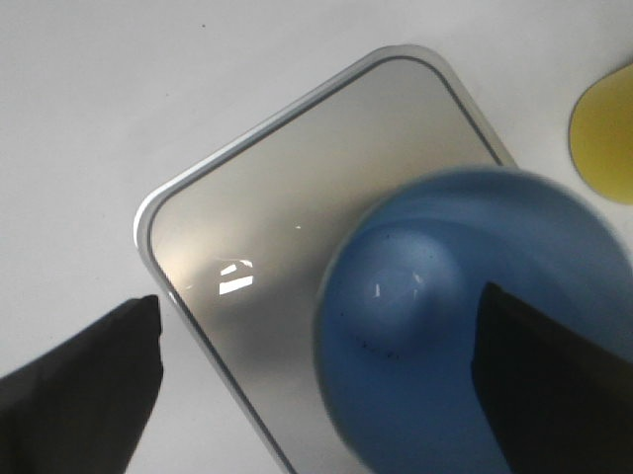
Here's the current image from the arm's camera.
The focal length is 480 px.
pixel <127, 431> distance from viewpoint	9 cm
direct distance pixel <127, 431>–pixel <87, 51>	18 cm
depth of pixel <31, 107>	21 cm
sensor-to-pixel <411, 138> distance	19 cm
farther one between pixel <87, 51> and pixel <516, 324>	pixel <87, 51>
d(pixel <365, 84>, pixel <516, 324>)	12 cm
measured distance pixel <168, 355> to pixel <411, 138>	14 cm
camera range to pixel <365, 84>	19 cm
